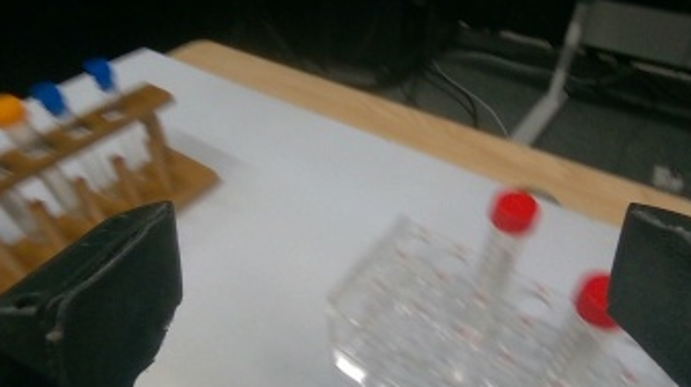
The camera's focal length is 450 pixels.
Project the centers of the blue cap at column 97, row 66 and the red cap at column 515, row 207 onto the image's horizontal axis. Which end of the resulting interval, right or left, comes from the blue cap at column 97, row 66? left
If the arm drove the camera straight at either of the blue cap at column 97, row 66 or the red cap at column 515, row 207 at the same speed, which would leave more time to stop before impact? the blue cap
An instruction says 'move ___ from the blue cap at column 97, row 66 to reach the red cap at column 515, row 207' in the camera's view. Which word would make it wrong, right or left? left
